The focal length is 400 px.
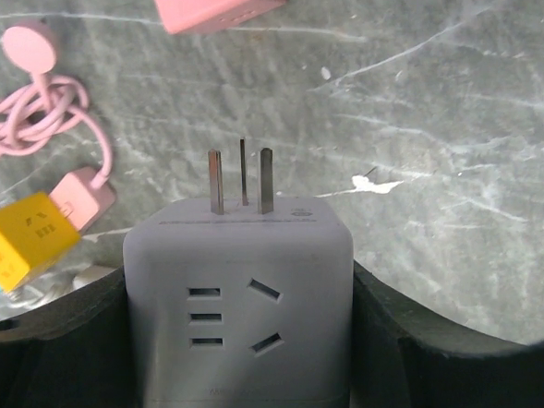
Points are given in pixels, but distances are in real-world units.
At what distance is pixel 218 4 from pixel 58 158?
25.9cm

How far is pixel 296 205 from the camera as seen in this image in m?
0.122

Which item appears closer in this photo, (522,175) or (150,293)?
(150,293)

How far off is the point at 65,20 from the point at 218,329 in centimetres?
33.4

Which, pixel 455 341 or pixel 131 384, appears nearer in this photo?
pixel 455 341

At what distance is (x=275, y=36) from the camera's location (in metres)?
0.270

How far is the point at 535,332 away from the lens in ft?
0.924

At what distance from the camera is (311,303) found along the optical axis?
96 mm

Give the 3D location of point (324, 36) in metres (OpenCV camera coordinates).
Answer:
(0.034, -0.108, 0.259)

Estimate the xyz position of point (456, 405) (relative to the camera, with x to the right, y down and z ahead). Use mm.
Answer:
(26, 28, 55)

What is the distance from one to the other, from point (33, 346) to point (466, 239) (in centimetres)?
27.4

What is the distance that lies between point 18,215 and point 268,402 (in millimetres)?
332

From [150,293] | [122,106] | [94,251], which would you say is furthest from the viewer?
[94,251]

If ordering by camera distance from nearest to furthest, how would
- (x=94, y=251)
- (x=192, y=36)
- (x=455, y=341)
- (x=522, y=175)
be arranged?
1. (x=455, y=341)
2. (x=522, y=175)
3. (x=192, y=36)
4. (x=94, y=251)

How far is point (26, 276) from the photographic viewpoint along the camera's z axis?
34.4 cm

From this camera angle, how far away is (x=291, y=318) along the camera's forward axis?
9.7cm

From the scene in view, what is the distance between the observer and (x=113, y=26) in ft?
1.025

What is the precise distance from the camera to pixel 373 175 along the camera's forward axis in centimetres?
28.2

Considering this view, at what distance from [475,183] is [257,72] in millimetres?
165

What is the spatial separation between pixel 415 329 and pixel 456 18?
0.216 m

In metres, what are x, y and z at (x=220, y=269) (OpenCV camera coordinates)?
(-0.012, 0.016, 0.095)

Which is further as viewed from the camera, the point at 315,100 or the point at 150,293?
the point at 315,100

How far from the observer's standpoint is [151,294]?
96mm
